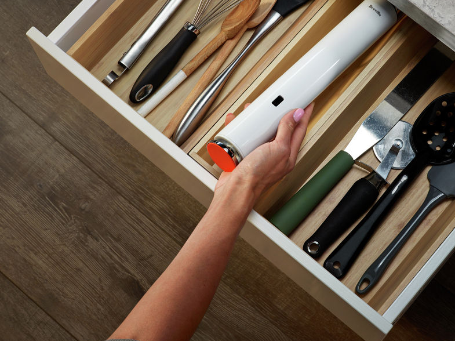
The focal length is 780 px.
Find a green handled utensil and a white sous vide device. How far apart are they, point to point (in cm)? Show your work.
Green handled utensil: pixel (362, 140), depth ~ 109.3 cm
White sous vide device: pixel (302, 80), depth ~ 103.1 cm
Offset in the image plane ~ 11.7 cm
Depth offset = 109.3 - 103.1 = 6.2 cm
Distance = sqrt(offset in the image plane**2 + depth offset**2) = sqrt(11.7**2 + 6.2**2) = 13.2 cm
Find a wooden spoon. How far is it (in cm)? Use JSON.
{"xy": [224, 54], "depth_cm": 110.9}
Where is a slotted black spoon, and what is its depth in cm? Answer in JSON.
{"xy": [429, 148], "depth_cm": 107.7}
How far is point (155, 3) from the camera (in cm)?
115.6
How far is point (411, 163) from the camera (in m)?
1.070
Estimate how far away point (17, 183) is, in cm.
145.3
